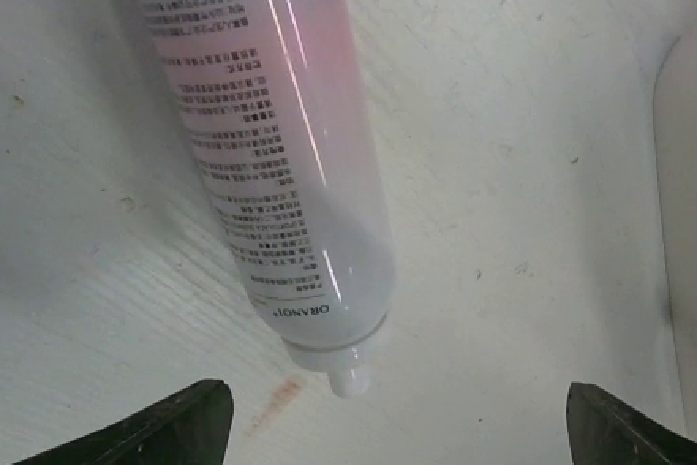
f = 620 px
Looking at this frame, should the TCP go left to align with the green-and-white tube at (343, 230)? Not in frame.
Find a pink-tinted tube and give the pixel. (264, 144)
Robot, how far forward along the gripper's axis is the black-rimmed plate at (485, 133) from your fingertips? No black-rimmed plate in this image.
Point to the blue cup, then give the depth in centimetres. No blue cup visible.
